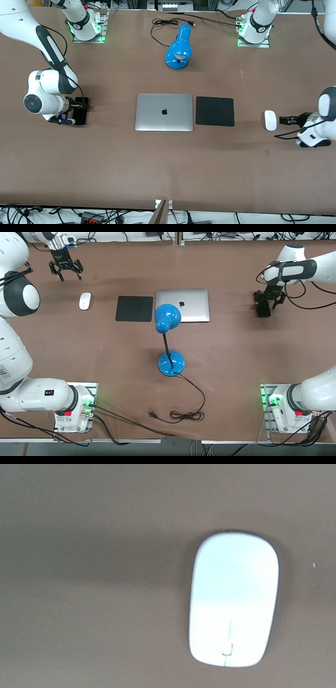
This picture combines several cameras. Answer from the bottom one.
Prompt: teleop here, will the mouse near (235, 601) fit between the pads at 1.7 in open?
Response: no

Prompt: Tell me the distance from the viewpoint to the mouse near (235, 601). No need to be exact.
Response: 11 in

